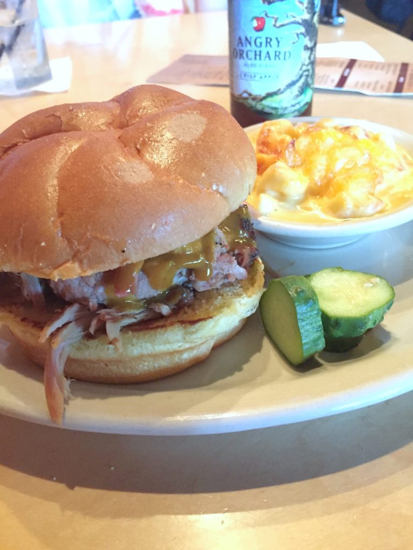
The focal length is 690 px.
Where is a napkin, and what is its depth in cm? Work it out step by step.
Position in the image: (348, 50)
Endpoints: (316, 48), (383, 58)
Span in the image = √((383 − 316)² + (58 − 48)²) = 68 px
Real span ≈ 6.2 cm
Distance from the camera = focal length × real span / span in the image = 690 × 6.2 / 68 = 62.9 cm
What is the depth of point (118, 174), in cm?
29.2
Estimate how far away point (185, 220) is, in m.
0.295
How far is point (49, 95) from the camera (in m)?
0.577
